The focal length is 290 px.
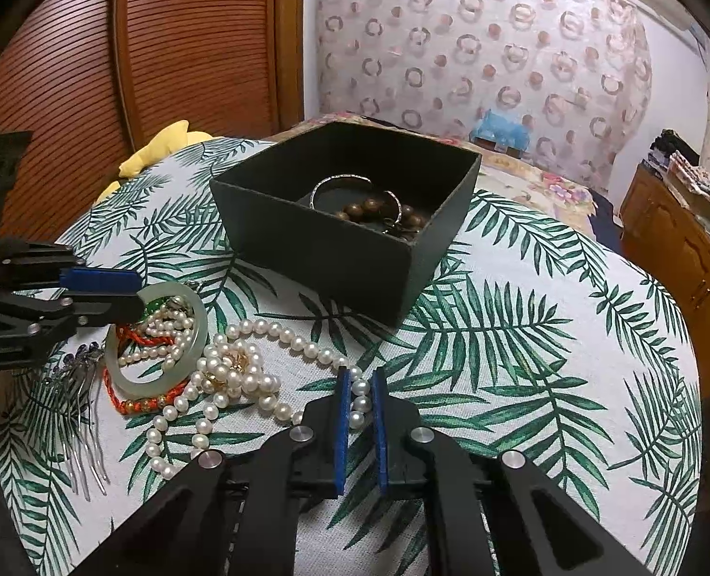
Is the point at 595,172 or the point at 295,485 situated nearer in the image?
the point at 295,485

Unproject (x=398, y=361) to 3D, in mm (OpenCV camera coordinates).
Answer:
(21, 35, 135)

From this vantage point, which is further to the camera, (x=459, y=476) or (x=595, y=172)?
(x=595, y=172)

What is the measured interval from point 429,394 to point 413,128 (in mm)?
2121

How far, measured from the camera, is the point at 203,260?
18.6cm

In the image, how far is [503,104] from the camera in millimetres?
1438

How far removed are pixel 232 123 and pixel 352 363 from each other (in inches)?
48.66

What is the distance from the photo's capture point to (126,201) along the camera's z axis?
0.271 meters

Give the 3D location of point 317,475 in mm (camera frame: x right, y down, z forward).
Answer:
(-10, 48, 64)

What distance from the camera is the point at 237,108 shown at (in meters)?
0.983

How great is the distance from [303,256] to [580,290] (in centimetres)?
19.1

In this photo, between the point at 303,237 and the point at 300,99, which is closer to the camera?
the point at 303,237

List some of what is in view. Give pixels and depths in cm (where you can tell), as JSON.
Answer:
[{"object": "silver bangle", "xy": [358, 194]}, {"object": "pale green jade bangle", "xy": [158, 337]}, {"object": "black open box", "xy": [349, 222]}, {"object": "red cord bracelet", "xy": [141, 404]}, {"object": "pearl necklace", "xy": [249, 381]}, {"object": "yellow plush toy", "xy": [158, 146], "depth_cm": 53.2}]

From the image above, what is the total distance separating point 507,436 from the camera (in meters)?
0.106

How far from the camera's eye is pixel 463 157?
18.0cm

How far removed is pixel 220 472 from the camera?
0.058m

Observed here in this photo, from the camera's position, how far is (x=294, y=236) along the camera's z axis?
0.138m

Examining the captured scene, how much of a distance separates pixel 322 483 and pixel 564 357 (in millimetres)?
145
